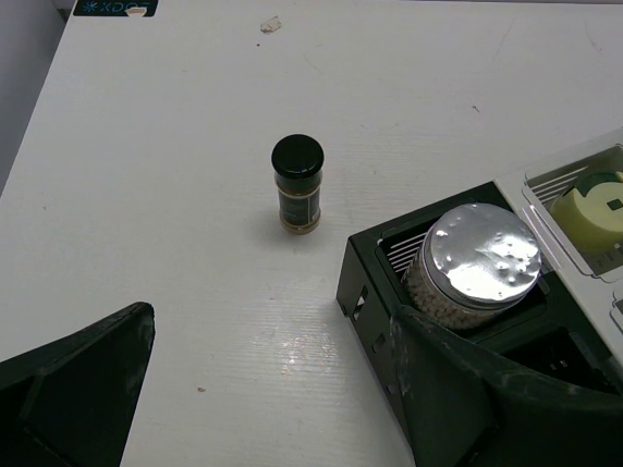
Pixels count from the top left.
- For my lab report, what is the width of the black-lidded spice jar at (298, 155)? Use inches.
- 1.4 inches.
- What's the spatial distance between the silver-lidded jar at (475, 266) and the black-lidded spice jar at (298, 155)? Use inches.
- 6.6 inches.
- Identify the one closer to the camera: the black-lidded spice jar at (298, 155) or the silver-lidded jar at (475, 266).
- The silver-lidded jar.
